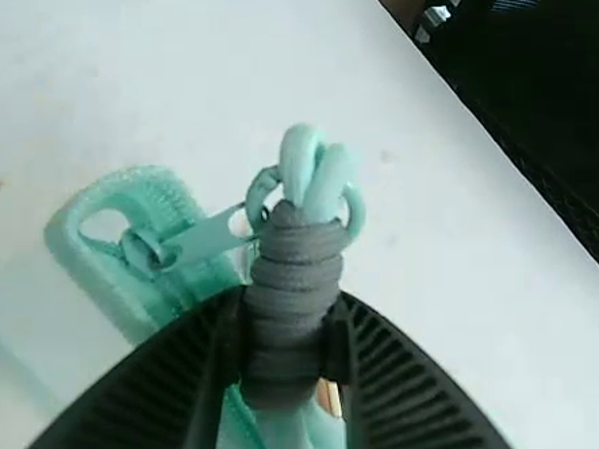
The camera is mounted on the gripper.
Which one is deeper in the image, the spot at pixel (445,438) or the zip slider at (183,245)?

zip slider at (183,245)

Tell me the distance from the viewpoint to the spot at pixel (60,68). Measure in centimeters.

35.8

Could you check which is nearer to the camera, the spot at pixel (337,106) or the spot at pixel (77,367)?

spot at pixel (77,367)

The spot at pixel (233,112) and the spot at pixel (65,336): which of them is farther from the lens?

spot at pixel (233,112)

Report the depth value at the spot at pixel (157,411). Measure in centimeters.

9.1

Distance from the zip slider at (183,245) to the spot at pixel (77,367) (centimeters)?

19.8

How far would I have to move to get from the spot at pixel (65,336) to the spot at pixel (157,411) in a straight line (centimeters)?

23.7

